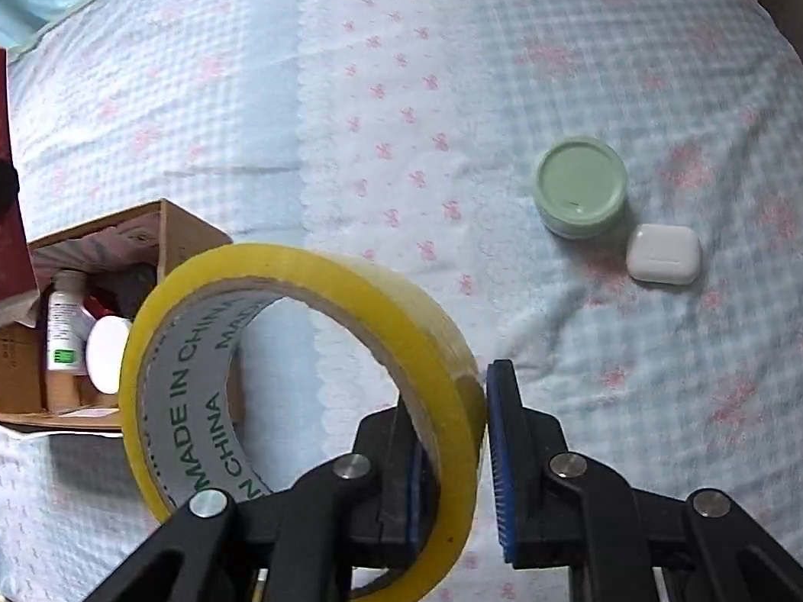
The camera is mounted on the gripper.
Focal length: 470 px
**Does the green-lidded jar have a width below 1.1 inches?
A: Yes B: No**
B

**When the white earbud case at pixel column 664, row 255 is moved to the yellow tape roll, does it go right or left in the photo?
A: right B: left**
B

**Which horizontal direction in the frame leads the yellow tape roll to the green-lidded jar?
A: left B: right**
B

**Vertically in the frame, which direction is the yellow tape roll from the white earbud case at pixel column 664, row 255: down or up?
A: up B: down**
B

**Direction in the image for moving the green-lidded jar to the yellow tape roll? Choose up or down.
A: up B: down**
B

